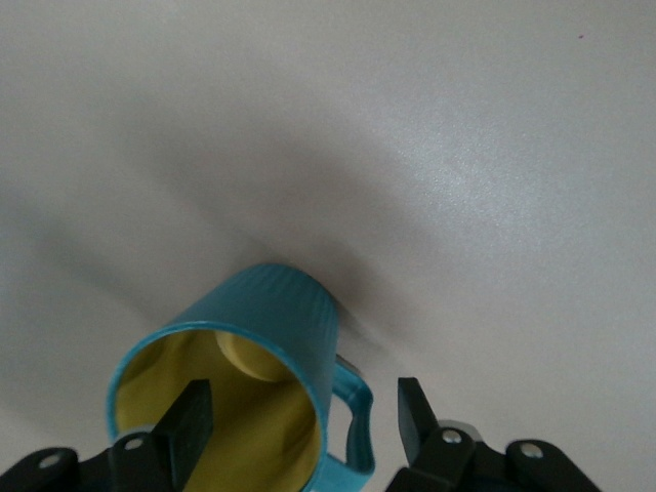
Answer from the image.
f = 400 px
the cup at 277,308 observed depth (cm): 17.0
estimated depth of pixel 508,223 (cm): 20.6
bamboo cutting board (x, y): bamboo cutting board not found
